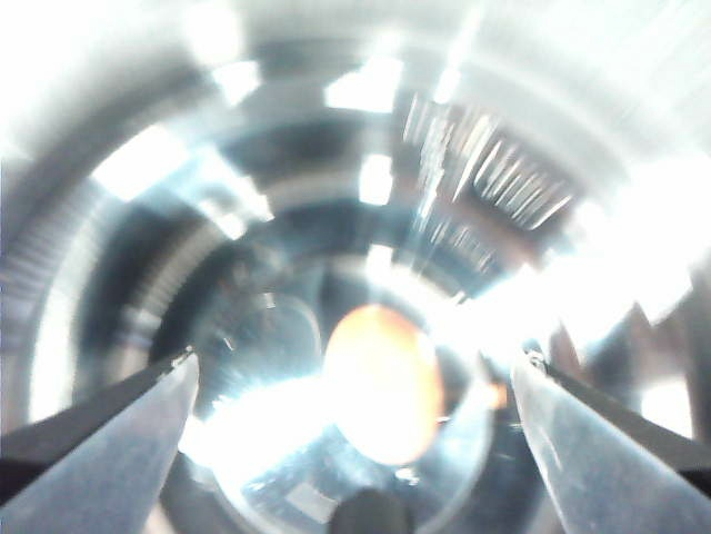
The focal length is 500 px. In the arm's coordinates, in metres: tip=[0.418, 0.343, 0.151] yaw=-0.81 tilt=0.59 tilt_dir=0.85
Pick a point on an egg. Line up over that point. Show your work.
Egg: pixel (408, 394)
Going straight down, the gripper lands at: (375, 368)
Gap right in the image: about 0.015 m
Gap up in the image: about -0.012 m
Image right, in the arm's axes = (cos(yaw), sin(yaw)) = (cos(-0.81), sin(-0.81)) = (0.689, -0.724)
Image up, in the arm's axes = (-sin(yaw), cos(yaw)) = (0.724, 0.689)
Move = gap right * image right + gap up * image up = 0.015 * (0.689, -0.724) + (-0.012) * (0.724, 0.689) = (0.002, -0.019) m
New position = tip + move = (0.418, 0.343) + (0.002, -0.019) = (0.420, 0.324) m
Length of the move = sqrt(0.002^2 + (-0.019)^2) = 0.019 m
Lined up before moving (within 0.02 m)? 0.019 < 0.02, so yes
